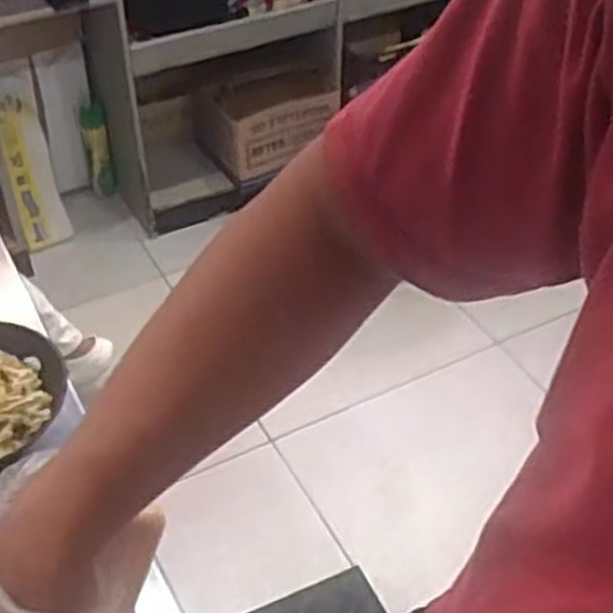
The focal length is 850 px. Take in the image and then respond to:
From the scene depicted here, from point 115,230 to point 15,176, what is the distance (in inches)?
12.43

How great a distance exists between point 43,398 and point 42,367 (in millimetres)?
55

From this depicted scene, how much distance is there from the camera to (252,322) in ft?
1.387

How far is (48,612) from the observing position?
0.422 meters

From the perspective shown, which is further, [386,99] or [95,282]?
[95,282]

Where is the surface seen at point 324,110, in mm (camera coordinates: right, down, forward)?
(46, -524, 2259)

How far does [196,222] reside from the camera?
7.388 ft

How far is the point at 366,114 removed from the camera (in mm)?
381

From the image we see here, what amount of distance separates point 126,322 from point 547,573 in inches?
71.77

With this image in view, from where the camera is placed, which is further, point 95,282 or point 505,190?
point 95,282

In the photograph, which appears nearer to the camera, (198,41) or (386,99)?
(386,99)

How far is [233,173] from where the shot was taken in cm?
216.3

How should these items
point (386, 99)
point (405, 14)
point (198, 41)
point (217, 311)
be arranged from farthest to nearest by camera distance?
point (405, 14), point (198, 41), point (217, 311), point (386, 99)

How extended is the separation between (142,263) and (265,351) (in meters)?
1.784

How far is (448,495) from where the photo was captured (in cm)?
164.5

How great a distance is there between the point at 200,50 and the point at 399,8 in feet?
1.803

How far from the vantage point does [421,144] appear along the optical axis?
356mm

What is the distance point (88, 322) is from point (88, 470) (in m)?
1.703

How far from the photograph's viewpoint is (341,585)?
153.7 centimetres

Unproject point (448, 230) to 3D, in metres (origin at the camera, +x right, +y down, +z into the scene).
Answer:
(0.059, -0.032, 0.357)

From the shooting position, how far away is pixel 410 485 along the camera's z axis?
1.636 metres

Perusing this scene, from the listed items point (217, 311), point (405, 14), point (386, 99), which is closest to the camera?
point (386, 99)

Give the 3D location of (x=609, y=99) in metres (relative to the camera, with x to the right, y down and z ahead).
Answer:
(0.093, -0.064, 0.264)
